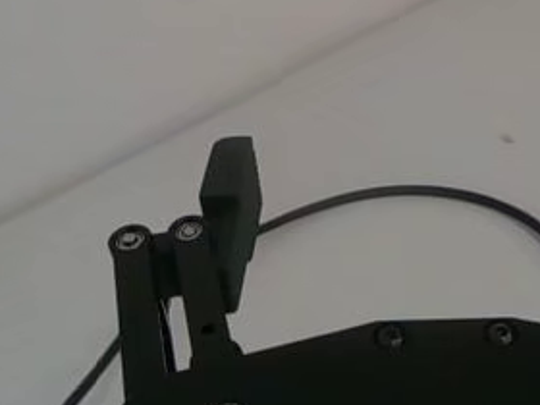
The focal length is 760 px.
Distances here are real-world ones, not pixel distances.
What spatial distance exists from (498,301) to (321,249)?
9.7 centimetres

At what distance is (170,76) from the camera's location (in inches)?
19.01

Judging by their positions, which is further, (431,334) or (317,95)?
(317,95)

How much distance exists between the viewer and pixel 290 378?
11.6cm

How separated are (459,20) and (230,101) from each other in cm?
17.0

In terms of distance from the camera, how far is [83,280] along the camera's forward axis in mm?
445

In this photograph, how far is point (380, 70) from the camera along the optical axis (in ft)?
1.638

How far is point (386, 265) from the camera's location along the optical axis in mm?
372

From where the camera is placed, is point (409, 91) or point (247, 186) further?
point (409, 91)

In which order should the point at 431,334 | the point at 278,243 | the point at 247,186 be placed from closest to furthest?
the point at 431,334 → the point at 247,186 → the point at 278,243

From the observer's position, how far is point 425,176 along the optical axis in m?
0.407

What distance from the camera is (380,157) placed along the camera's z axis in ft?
1.417

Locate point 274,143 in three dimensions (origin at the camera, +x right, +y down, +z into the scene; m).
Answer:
(0.004, -0.036, 0.472)

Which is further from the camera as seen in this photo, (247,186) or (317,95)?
(317,95)

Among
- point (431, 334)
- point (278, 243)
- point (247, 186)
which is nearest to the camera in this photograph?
point (431, 334)

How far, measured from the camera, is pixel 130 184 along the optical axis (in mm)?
491

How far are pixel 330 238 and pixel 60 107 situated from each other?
181 mm

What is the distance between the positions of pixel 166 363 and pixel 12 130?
349mm

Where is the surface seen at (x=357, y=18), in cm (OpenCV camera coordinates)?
(6.1, -12.9, 52.1)

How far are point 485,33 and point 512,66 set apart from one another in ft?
0.161

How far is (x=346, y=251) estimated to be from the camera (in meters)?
0.387

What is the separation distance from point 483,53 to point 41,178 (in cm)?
28.3

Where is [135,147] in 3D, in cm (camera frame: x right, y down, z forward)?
(-8.2, -3.6, 49.7)
